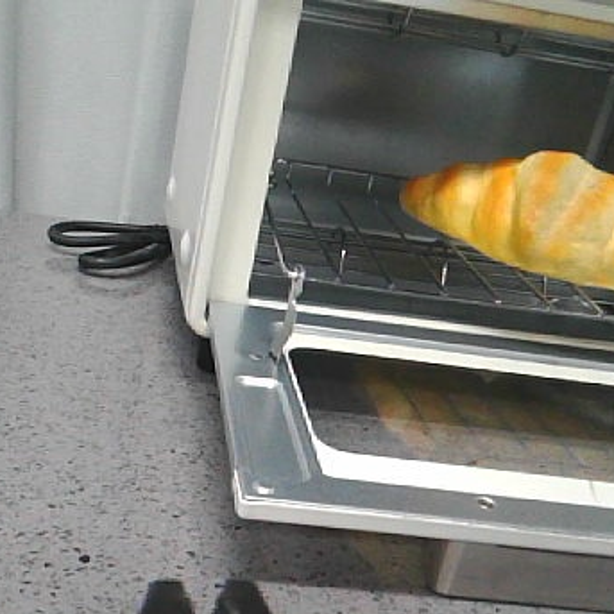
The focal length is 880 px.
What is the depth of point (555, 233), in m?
0.39
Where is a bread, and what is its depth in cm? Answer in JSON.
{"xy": [546, 213], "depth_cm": 38.9}
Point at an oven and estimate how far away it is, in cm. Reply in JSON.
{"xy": [573, 434], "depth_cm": 43.3}
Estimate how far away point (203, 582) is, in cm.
28.7
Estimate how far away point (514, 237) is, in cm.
39.7
